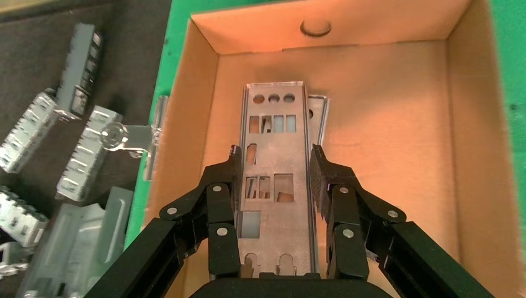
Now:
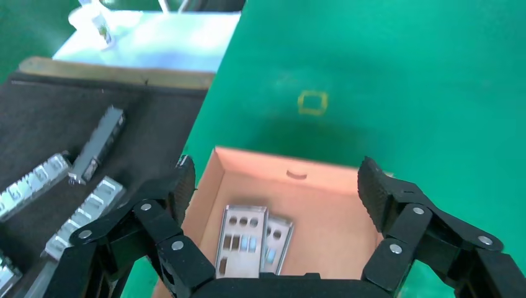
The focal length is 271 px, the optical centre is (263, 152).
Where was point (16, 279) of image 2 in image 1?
[43, 224]
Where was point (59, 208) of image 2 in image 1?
[62, 150]
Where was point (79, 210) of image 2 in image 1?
[79, 147]
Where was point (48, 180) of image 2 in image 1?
[41, 122]
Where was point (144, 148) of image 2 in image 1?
[131, 64]
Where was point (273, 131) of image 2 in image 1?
out of view
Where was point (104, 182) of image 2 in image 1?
[96, 112]
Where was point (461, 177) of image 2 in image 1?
out of view
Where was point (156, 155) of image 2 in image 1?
[145, 68]
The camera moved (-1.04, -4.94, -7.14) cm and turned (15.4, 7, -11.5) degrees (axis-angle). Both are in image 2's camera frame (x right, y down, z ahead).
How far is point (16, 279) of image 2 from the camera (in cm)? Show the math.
Match in image 1: (43, 224)
Lens distortion: small
With the camera's turn undone = (43, 224) rotated by (-15.4, -7, 11.5) degrees = (-67, 262)
Disparity in x = -67 − 16 = -83 px
Pixels from centre = -67 − 263 = -330 px
Depth = (focal length × move right − pixels from centre × move ahead) / disparity = (271 × (-1.04) − (-330) × (-7.14)) / (-83) = (-281.84 − 2356.2) / (-83) = -2638.04 / (-83) = 31.8 cm
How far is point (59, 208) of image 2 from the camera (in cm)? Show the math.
Match in image 1: (62, 150)
Lens distortion: small
With the camera's turn undone = (62, 150) rotated by (-15.4, -7, 11.5) degrees = (-1, 178)
Disparity in x = -1 − 59 = -60 px
Pixels from centre = -1 − 263 = -264 px
Depth = (focal length × move right − pixels from centre × move ahead) / disparity = (271 × (-1.04) − (-264) × (-7.14)) / (-60) = (-281.84 − 1884.96) / (-60) = -2166.8 / (-60) = 36.1 cm
